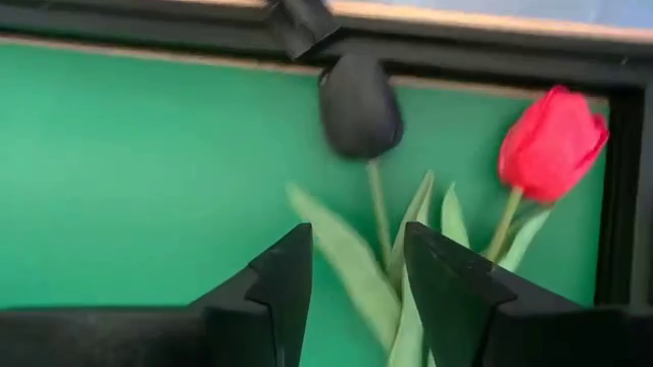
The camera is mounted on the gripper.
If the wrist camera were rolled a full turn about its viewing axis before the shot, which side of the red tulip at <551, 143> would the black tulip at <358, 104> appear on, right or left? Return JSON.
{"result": "left"}
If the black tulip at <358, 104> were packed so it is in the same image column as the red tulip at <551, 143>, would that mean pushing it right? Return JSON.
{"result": "yes"}
